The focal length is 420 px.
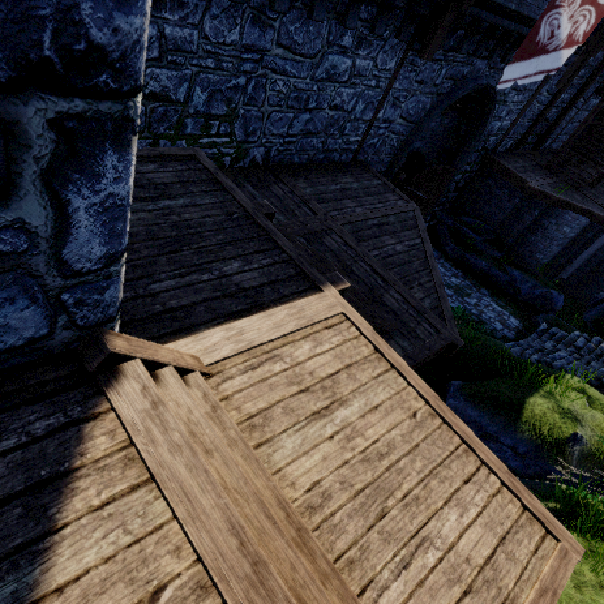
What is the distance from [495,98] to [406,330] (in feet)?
38.9

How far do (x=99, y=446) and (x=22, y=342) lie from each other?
0.68 meters

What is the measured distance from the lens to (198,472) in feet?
6.83

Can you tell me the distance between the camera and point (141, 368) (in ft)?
7.86

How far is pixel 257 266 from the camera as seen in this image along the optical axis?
4.49 meters

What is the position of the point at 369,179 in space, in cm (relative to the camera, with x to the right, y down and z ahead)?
(190, -348, 1283)

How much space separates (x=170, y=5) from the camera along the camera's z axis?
22.8 ft

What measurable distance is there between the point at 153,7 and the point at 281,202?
4261 mm

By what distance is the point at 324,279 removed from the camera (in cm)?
471

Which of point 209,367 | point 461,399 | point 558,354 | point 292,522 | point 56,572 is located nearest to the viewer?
point 56,572

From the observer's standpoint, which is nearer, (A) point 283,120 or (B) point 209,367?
(B) point 209,367

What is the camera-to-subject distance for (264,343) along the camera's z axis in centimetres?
369

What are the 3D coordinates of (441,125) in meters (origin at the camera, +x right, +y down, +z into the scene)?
(5.29, -6.67, 17.54)

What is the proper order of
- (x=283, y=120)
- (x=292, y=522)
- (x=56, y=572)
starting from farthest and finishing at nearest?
(x=283, y=120), (x=292, y=522), (x=56, y=572)

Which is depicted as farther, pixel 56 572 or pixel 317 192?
pixel 317 192

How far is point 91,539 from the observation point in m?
1.70

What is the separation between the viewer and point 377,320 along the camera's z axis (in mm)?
6654

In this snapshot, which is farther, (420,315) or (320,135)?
(320,135)

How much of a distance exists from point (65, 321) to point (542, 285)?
20.5m

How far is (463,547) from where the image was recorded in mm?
3032

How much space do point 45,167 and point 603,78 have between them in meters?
27.7

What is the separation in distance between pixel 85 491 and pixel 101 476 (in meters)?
0.10

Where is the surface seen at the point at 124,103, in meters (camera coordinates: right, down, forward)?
(-0.69, -0.75, 1.63)
